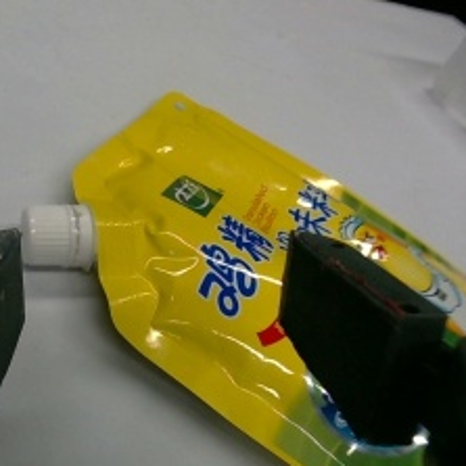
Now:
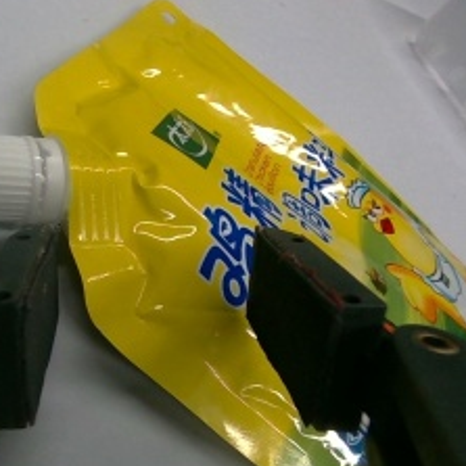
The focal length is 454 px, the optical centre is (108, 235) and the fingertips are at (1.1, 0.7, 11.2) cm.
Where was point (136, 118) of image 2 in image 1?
[151, 184]
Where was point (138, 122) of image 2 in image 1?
[152, 187]
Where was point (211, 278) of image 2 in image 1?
[208, 296]
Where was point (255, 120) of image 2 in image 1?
[255, 176]
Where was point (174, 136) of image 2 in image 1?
[180, 195]
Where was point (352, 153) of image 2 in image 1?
[352, 195]
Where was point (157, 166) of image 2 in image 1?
[165, 218]
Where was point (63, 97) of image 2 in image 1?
[94, 175]
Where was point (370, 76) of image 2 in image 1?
[383, 126]
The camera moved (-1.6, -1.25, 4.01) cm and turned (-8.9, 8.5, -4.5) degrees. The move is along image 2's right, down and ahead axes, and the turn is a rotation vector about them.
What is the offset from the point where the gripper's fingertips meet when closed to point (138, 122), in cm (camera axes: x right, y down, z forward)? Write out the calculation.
Same point in image 1: (152, 187)
Lens distortion: small
Without the rotation = (152, 187) rotated by (8.9, -8.5, 4.5) degrees = (91, 115)
Shift in x = 91 - 138 = -47 px
Pixels from centre = 91 - 108 = -17 px
Depth = (focal length · move right - pixels from centre · move ahead) / shift = (454 · (-1.6) - (-17) · 4.01) / (-47) = (-726.4 - (-68.17)) / (-47) = -658.23 / (-47) = 14.0 cm
Right of the camera = (x - centre x) · depth / focal length = (138 - 108) · 14.0 / 454 = 0.9 cm
Down from the camera = (y - centre y) · depth / focal length = (122 - 235) · 14.0 / 454 = -3.5 cm
Offset = (right, down, depth) - fingertips = (0.9, -3.5, 14.0) - (1.1, 0.7, 11.2) = (-0.2, -4.2, 2.8) cm
Would the fingertips close on that exact spot? no
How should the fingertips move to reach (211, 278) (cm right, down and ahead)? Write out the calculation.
Same point in image 1: (208, 296)
Lens distortion: small
Without the rotation = (208, 296) rotated by (8.9, -8.5, 4.5) degrees = (136, 229)
Shift in x = 136 - 211 = -75 px
Pixels from centre = 136 - 108 = 28 px
Depth = (focal length · move right - pixels from centre · move ahead) / shift = (454 · (-1.6) - 28 · 4.01) / (-75) = (-726.4 - 112.28) / (-75) = -838.68 / (-75) = 11.2 cm
Right of the camera = (x - centre x) · depth / focal length = (211 - 108) · 11.2 / 454 = 2.5 cm
Down from the camera = (y - centre y) · depth / focal length = (278 - 235) · 11.2 / 454 = 1.1 cm
Offset = (right, down, depth) - fingertips = (2.5, 1.1, 11.2) - (1.1, 0.7, 11.2) = (1.4, 0.4, 0.0) cm
Would the fingertips close on that exact spot? yes
